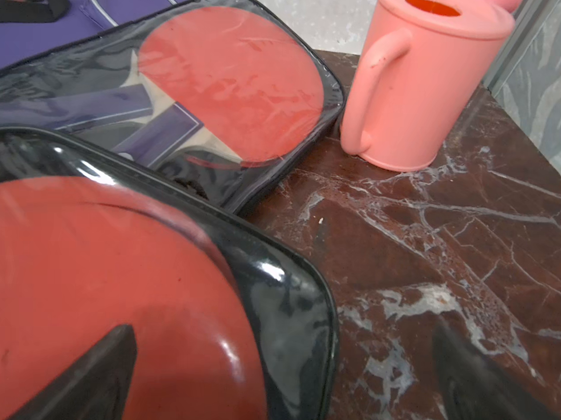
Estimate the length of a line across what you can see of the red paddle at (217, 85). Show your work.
Actual size ≈ 15.8 cm
Opposite edges: (148, 87), (322, 84)
Size in pixels = √((322 − 148)² + (87 − 84)²) = 174 px
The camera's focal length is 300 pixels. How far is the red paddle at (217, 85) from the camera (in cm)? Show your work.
Distance from the camera = focal length × actual size / size in pixels = 300 × 15.8 / 174 = 27.2 cm
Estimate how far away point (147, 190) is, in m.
0.129
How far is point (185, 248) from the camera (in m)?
0.124
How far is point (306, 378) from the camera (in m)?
0.114
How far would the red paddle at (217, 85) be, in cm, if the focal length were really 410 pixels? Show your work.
Distance from the camera = focal length × actual size / size in pixels = 410 × 15.8 / 174 = 37.2 cm
